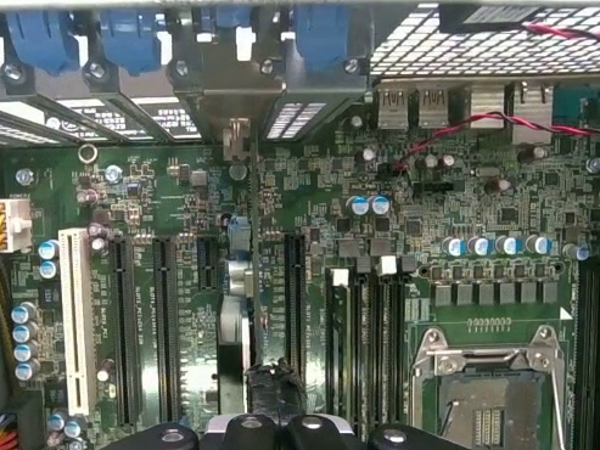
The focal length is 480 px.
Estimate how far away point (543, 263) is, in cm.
23.0
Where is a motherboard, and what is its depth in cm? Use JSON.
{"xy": [410, 287], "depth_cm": 23.0}
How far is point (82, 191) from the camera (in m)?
0.217
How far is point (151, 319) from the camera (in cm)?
23.0
